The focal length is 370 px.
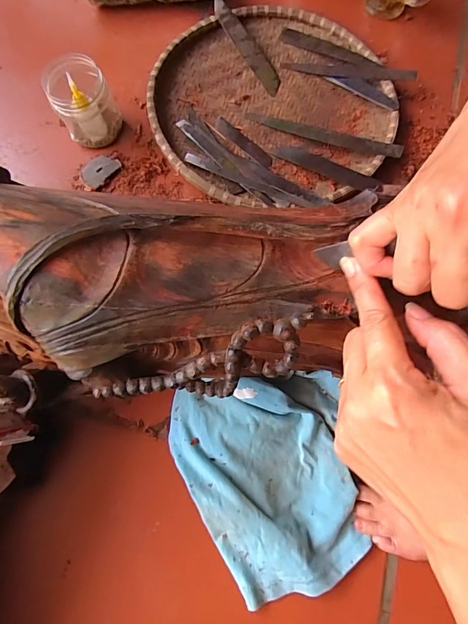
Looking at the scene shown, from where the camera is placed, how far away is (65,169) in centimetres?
50.8

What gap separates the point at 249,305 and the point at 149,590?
366mm

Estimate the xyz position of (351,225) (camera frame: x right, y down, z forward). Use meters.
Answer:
(0.070, -0.051, 0.219)

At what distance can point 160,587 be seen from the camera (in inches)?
15.85

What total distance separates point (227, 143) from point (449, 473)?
0.481 m

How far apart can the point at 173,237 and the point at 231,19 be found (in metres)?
0.509

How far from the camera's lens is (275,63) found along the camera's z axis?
557mm

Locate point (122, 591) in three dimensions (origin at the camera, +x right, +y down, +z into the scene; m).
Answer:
(-0.119, 0.300, 0.397)

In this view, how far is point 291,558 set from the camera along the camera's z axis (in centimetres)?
36.4

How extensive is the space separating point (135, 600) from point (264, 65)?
2.323ft

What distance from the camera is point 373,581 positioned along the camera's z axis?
392mm

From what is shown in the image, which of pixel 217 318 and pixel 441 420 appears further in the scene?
pixel 217 318

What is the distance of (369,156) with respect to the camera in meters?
0.509

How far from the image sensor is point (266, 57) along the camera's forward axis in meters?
0.560

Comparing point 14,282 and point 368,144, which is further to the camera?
point 368,144

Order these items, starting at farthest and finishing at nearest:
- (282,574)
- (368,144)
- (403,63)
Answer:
(403,63) > (368,144) > (282,574)

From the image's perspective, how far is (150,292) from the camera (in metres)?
0.218

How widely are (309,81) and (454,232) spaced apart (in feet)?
1.638

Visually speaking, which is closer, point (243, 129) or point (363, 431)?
point (363, 431)

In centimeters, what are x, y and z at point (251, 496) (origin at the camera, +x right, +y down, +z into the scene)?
(1.8, 18.8, 37.7)

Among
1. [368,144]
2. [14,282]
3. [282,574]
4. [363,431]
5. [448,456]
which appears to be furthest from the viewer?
[368,144]

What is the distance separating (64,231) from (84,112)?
0.330 m

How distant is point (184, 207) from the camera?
0.791 feet
